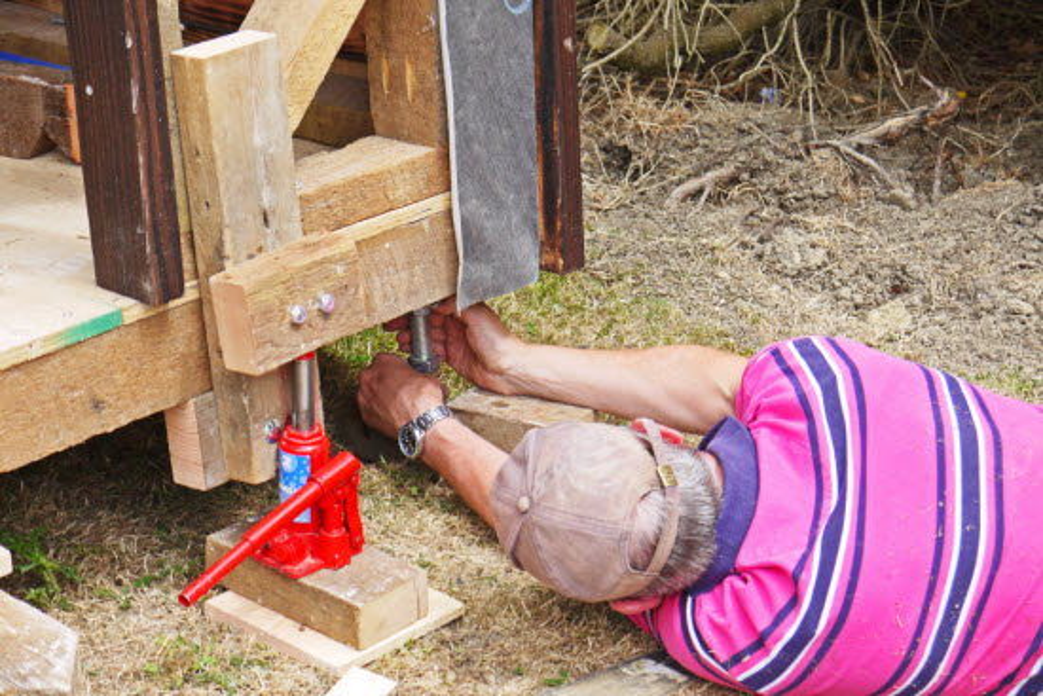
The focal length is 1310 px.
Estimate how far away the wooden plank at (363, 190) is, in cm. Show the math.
Edge pixels: (299, 201), (447, 152)
Actual size ≈ 31.9 cm
Apparent size = sqrt((447 - 299)^2 + (201 - 152)^2) = 156 px
Depth = focal length * actual size / apparent size = 1310 * 31.9 / 156 = 267.9 cm
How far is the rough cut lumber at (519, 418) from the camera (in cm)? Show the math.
Edge pixels: (455, 397), (594, 421)
Actual size ≈ 34.3 cm
Apparent size = sqrt((594 - 455)^2 + (421 - 397)^2) = 141 px
Depth = focal length * actual size / apparent size = 1310 * 34.3 / 141 = 318.7 cm
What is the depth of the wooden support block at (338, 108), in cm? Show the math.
Edge pixels: (336, 59), (336, 147)
Actual size ≈ 21.8 cm
Apparent size = 147 - 59 = 88 px
Depth = focal length * actual size / apparent size = 1310 * 21.8 / 88 = 324.5 cm
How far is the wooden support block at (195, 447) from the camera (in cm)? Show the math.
Edge pixels: (189, 399), (205, 490)
Actual size ≈ 18.0 cm
Apparent size = sqrt((205 - 189)^2 + (490 - 399)^2) = 92 px
Depth = focal length * actual size / apparent size = 1310 * 18.0 / 92 = 256.3 cm
